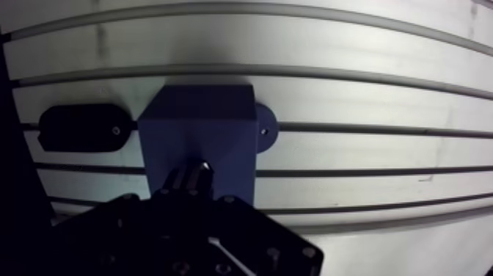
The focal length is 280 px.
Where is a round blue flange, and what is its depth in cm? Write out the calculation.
Location: (265, 117)
Opposite edges: (267, 107), (267, 148)
Apparent size = 148 − 107 = 41 px
True size ≈ 3.6 cm
Distance = focal length × true size ÷ apparent size = 280 × 3.6 ÷ 41 = 24.6 cm
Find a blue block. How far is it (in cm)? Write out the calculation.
Location: (197, 122)
Opposite edges: (141, 144), (256, 144)
Apparent size = 256 − 141 = 115 px
True size ≈ 7.3 cm
Distance = focal length × true size ÷ apparent size = 280 × 7.3 ÷ 115 = 17.8 cm
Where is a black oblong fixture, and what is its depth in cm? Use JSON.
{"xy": [81, 128], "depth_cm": 22.9}
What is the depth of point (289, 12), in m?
0.20
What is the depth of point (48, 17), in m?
0.19
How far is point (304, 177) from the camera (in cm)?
27.3
